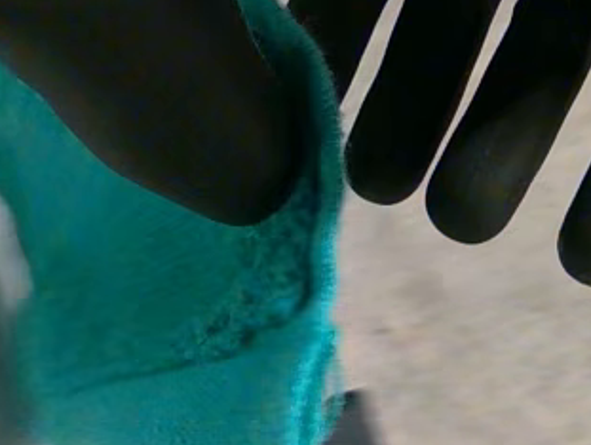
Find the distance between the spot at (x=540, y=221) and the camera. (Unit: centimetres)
64
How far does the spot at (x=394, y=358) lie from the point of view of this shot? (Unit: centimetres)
70
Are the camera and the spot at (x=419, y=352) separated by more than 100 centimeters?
no
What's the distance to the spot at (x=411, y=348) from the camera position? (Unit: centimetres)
69
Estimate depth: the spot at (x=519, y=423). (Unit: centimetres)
67
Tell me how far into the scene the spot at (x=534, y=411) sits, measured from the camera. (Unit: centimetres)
66
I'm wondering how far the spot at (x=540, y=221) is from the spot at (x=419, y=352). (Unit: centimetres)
17
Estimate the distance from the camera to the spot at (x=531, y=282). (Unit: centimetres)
65
